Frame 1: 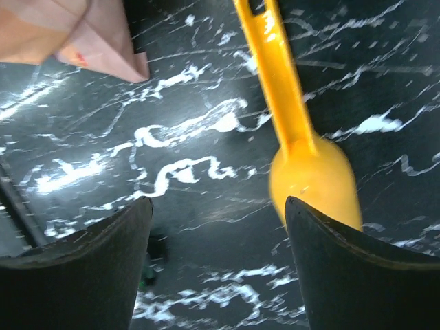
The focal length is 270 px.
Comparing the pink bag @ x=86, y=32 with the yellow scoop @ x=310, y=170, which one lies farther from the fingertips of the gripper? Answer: the pink bag
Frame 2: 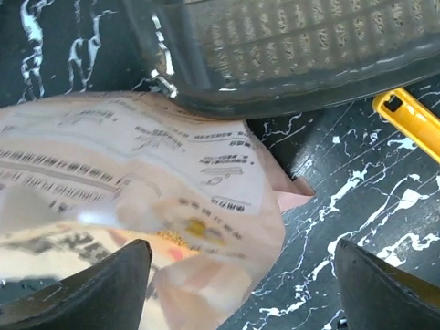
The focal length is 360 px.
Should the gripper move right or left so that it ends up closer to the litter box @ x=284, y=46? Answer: right
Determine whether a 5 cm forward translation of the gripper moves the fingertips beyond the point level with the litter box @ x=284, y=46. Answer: no
